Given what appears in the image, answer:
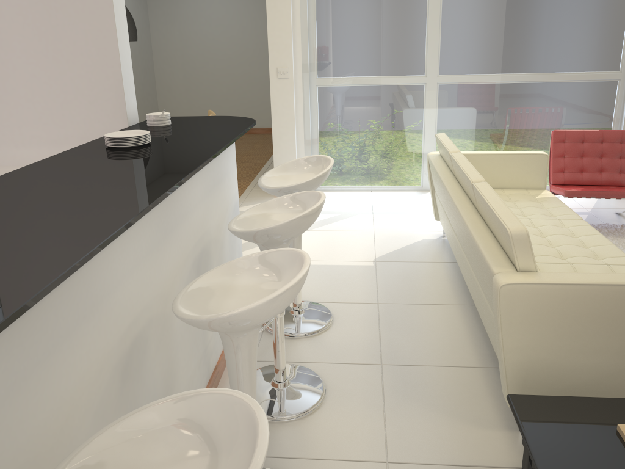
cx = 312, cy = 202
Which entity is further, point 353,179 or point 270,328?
point 353,179

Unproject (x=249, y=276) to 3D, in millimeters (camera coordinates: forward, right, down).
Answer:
(1871, -219, 255)

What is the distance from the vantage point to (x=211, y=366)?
268 centimetres

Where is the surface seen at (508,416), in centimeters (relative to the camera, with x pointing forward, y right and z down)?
(247, 90, 98)

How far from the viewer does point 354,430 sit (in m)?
2.41

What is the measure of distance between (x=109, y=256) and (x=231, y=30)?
8793 millimetres

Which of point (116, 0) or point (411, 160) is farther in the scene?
point (411, 160)

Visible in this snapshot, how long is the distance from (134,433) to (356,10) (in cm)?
521

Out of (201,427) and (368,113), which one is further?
(368,113)

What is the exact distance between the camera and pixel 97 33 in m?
3.04

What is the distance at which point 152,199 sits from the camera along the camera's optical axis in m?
1.69

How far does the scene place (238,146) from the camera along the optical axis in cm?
899

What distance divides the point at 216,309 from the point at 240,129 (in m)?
1.52

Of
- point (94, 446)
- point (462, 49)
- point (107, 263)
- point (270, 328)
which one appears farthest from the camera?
point (462, 49)

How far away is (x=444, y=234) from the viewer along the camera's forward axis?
15.4 feet

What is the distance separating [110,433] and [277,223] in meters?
1.18

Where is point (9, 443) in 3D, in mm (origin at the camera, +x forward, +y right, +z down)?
(1145, -642, 510)

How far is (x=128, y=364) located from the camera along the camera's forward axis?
1.73m

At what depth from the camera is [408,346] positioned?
10.0ft

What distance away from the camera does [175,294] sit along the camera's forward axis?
216 centimetres

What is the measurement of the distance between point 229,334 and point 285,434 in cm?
96

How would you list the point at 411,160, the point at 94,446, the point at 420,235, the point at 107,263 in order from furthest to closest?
1. the point at 411,160
2. the point at 420,235
3. the point at 107,263
4. the point at 94,446

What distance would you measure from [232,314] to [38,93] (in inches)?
93.5
